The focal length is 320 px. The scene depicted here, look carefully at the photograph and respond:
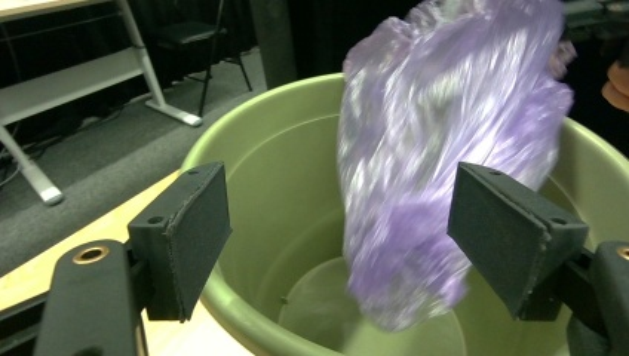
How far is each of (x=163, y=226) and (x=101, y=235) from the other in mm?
405

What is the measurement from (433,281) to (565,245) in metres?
0.098

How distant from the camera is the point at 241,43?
246.1 cm

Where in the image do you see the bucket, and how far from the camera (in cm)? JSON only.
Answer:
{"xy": [245, 126], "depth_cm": 21.0}

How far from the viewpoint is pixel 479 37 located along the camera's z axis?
0.593 feet

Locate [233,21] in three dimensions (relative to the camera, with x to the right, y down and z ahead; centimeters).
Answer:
(-58.3, -113.0, 230.9)

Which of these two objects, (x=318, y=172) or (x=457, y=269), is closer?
(x=457, y=269)

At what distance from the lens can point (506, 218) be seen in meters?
0.078

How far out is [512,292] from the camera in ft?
0.252

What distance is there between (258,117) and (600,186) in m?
0.194

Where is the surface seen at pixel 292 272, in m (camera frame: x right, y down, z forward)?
(-0.021, 0.090, 0.308)

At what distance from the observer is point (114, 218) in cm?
41.3

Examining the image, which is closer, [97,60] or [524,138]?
[524,138]

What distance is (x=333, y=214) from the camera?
0.304 meters

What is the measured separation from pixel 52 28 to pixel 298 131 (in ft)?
6.350

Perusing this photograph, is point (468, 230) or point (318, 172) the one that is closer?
point (468, 230)

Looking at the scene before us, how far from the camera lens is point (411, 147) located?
0.178 meters

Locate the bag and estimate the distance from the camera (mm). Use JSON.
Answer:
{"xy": [438, 149], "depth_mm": 172}

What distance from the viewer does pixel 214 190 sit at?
3.58 inches
